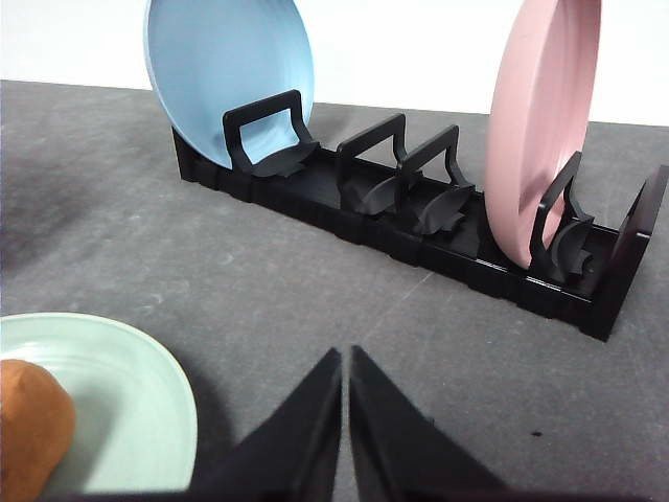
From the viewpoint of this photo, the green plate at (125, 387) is 25 centimetres away.
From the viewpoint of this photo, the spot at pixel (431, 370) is 28 centimetres away.
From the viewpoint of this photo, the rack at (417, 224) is 36 centimetres away.
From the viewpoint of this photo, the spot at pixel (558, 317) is 32 centimetres away.
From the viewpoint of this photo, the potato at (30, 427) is 19 centimetres away.
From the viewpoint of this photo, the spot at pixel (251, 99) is 49 centimetres away.
